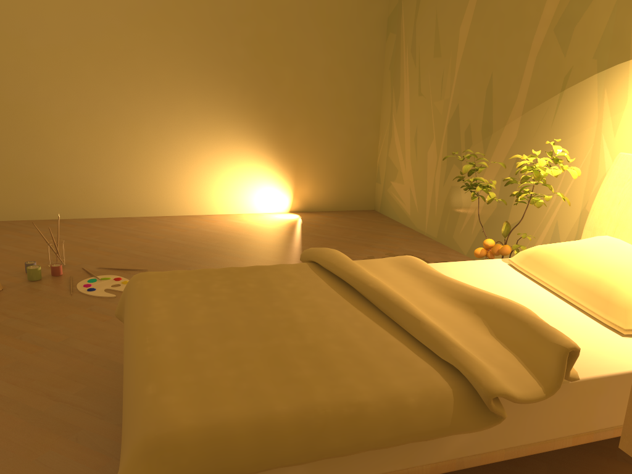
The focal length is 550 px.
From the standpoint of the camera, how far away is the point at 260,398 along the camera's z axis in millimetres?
1260

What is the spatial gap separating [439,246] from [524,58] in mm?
1501

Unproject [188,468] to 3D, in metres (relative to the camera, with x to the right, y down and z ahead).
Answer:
(-0.26, 0.46, 1.10)

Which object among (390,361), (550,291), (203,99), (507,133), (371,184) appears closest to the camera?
(390,361)

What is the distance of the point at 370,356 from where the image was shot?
1487 millimetres

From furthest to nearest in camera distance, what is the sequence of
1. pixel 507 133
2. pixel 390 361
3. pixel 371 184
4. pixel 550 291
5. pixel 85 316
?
1. pixel 371 184
2. pixel 507 133
3. pixel 85 316
4. pixel 550 291
5. pixel 390 361

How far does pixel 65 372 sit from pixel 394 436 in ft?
4.89

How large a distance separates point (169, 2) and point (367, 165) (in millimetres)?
2263

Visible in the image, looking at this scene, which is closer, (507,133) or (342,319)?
(342,319)

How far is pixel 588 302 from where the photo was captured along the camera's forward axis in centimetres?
197

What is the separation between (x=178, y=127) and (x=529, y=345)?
151 inches

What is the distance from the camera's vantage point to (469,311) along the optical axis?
180cm

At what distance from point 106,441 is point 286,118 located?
367 centimetres

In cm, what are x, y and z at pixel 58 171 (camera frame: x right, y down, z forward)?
(-210, -53, 447)

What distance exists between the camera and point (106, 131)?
177 inches

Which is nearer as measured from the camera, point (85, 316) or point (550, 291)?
point (550, 291)

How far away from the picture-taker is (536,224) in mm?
3312

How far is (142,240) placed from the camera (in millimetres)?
4052

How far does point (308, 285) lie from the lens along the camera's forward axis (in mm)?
2013

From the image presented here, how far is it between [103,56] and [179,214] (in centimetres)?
142

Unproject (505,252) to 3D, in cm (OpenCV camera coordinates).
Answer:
(97, 8, 281)

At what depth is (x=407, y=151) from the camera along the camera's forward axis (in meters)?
4.78

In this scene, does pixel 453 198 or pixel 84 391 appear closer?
pixel 84 391
